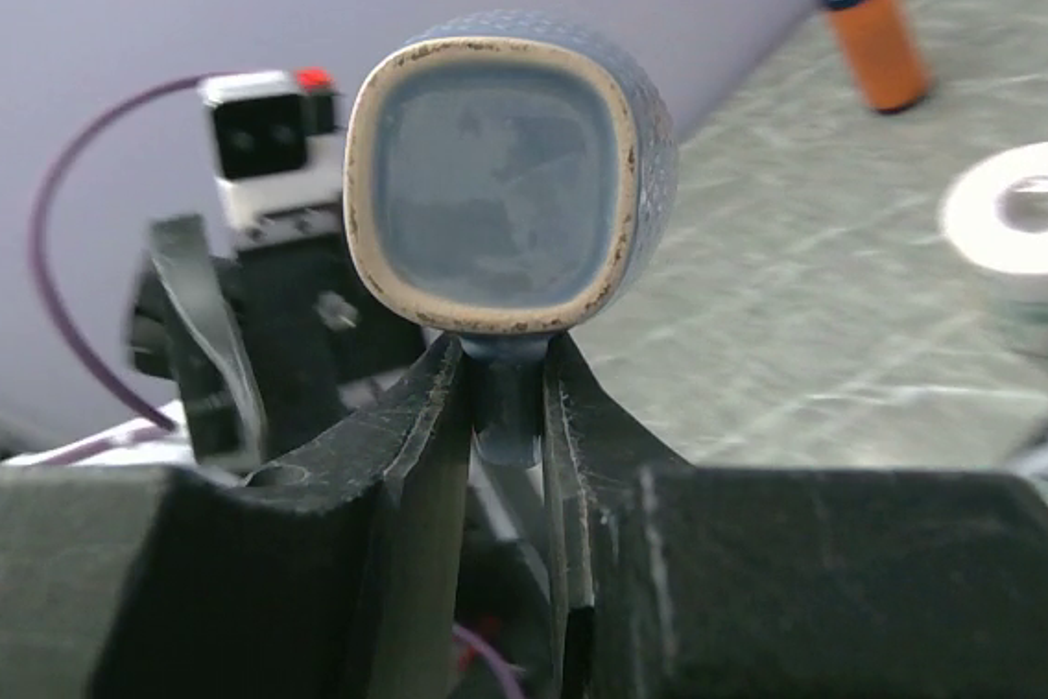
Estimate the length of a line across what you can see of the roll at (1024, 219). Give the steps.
True size ≈ 12.9 cm
Opposite edges: (1024, 148), (1024, 351)
Apparent size = 351 - 148 = 203 px
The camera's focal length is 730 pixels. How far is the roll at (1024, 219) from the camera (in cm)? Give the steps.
Distance = focal length · true size / apparent size = 730 · 12.9 / 203 = 46.4 cm
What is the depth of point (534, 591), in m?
0.58
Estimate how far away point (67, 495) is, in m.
0.03
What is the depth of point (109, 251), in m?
0.67
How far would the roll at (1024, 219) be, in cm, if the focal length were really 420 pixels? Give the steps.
Distance = focal length · true size / apparent size = 420 · 12.9 / 203 = 26.7 cm
